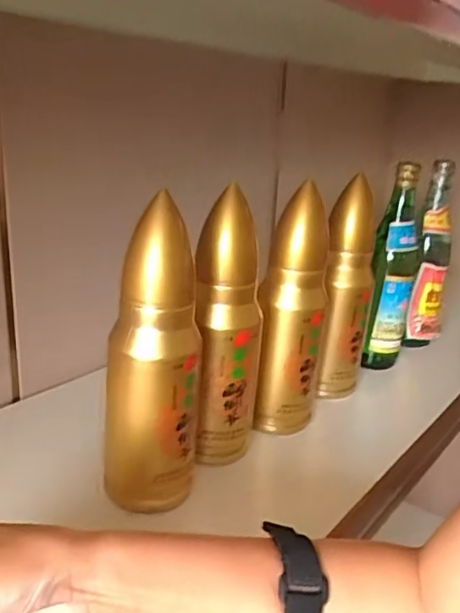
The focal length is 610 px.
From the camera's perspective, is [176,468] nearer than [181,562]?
No

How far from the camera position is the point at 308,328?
22.82 inches

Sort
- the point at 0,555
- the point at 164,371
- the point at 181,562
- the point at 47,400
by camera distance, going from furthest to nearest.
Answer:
1. the point at 47,400
2. the point at 164,371
3. the point at 181,562
4. the point at 0,555

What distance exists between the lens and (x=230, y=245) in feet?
1.700

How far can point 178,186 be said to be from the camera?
107.2cm

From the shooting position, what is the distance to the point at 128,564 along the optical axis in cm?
31.0

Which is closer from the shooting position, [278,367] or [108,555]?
[108,555]

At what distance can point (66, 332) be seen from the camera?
1.036 m

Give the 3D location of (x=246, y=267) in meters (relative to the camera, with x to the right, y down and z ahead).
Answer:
(0.014, -0.035, 0.543)

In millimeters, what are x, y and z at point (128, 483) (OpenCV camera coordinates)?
(-78, 136, 463)

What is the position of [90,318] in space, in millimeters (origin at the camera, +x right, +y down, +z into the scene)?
(-242, 22, 1053)

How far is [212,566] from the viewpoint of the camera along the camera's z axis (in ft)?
1.065

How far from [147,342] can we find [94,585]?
0.588 feet

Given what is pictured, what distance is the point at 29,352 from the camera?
3.287 ft

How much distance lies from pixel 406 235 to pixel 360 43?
0.388m

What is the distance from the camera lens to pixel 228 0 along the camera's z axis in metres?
0.664

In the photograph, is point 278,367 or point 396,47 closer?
point 278,367

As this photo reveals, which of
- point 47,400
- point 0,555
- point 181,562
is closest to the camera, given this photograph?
point 0,555

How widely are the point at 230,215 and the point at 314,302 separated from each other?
0.437 feet

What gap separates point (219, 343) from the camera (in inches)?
20.29

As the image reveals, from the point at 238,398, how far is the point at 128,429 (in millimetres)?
117

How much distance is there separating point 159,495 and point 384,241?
40.9cm

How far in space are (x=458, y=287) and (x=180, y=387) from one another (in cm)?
91.3
